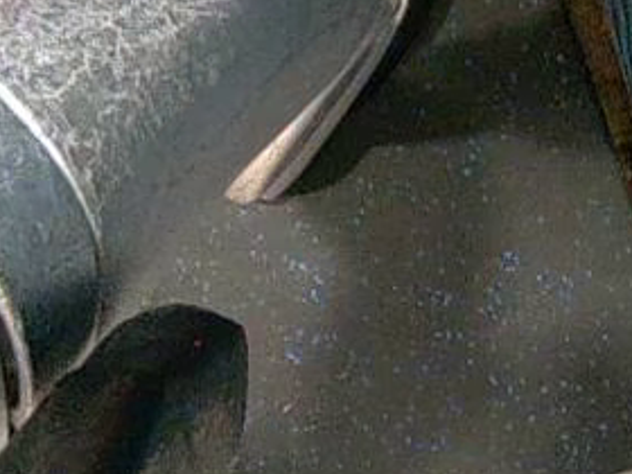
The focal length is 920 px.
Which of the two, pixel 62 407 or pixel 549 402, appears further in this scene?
pixel 549 402

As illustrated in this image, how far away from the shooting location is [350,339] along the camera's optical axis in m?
0.63

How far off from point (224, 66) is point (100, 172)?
3.1 centimetres

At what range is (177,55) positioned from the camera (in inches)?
4.06

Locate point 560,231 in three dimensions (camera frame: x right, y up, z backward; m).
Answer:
(0.160, 0.004, -0.586)

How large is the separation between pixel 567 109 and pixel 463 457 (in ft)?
0.82

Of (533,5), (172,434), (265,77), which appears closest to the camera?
(172,434)

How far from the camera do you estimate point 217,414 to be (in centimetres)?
8.6

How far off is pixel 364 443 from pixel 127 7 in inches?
22.41

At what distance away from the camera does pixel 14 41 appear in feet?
0.28

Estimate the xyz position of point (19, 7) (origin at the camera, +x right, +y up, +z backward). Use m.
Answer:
(-0.027, 0.021, -0.087)

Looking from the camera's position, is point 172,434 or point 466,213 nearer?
point 172,434

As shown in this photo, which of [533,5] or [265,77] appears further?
[533,5]

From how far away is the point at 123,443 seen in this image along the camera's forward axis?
6.9 centimetres

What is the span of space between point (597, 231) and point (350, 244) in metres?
0.16

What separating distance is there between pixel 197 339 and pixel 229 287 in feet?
1.81

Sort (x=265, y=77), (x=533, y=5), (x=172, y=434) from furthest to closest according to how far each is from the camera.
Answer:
(x=533, y=5) → (x=265, y=77) → (x=172, y=434)

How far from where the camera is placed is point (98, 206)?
0.09 m

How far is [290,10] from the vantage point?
138 millimetres

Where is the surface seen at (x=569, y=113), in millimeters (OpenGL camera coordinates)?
(161, 79, -571)

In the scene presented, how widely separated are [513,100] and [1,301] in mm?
530

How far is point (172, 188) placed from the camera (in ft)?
0.34

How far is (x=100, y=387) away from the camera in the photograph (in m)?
0.08
